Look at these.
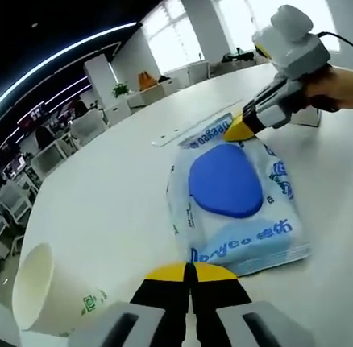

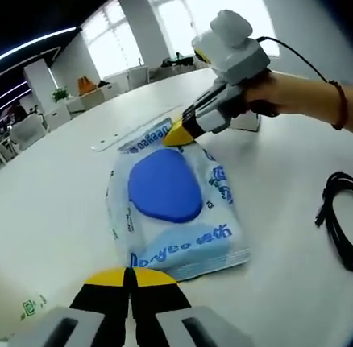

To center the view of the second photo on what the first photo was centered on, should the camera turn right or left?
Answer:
Left
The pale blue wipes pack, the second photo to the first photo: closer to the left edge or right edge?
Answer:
Right edge
